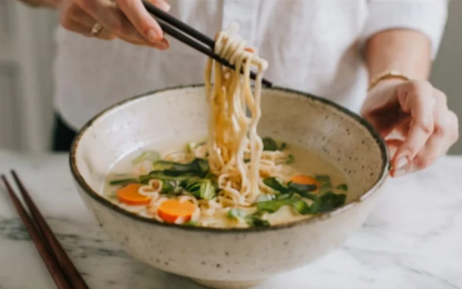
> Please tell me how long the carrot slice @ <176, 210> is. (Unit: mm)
close to 29 mm
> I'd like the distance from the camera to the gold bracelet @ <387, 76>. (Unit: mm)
About 793 mm from the camera.
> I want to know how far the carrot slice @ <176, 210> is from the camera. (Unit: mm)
It's about 673 mm away.
